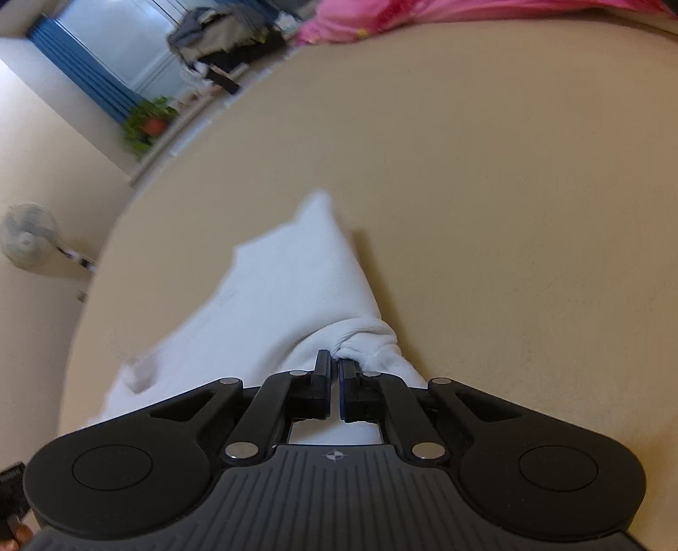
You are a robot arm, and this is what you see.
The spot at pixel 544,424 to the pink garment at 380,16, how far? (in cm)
88.9 cm.
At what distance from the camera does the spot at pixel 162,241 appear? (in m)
0.555 m.
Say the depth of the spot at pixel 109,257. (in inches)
33.9 in.
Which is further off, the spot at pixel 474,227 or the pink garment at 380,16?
The pink garment at 380,16.
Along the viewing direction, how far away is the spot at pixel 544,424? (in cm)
6.0 cm.
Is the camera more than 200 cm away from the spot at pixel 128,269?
No.
